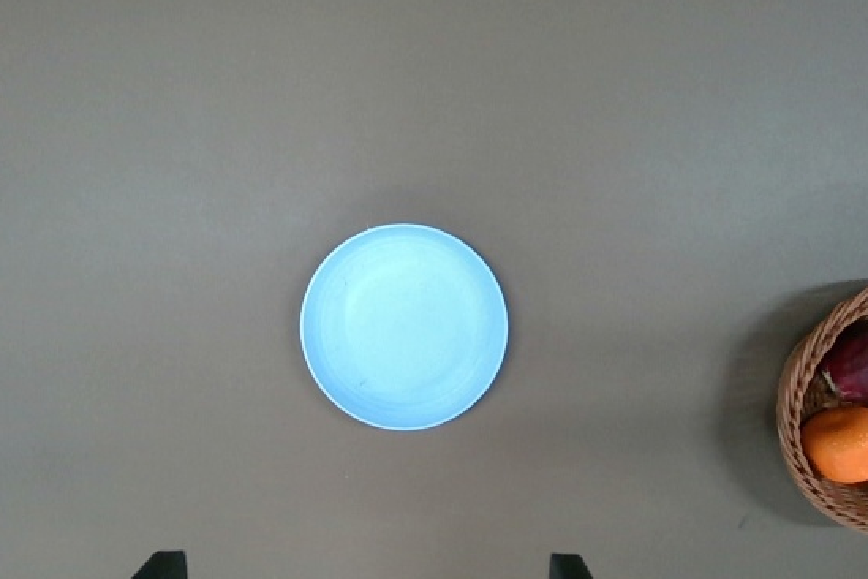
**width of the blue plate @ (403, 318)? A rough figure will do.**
20 centimeters.

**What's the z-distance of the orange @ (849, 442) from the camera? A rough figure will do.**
54 centimeters.

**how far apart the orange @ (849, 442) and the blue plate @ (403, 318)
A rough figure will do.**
42 centimeters.

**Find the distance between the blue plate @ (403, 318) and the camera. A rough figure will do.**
61 centimeters.

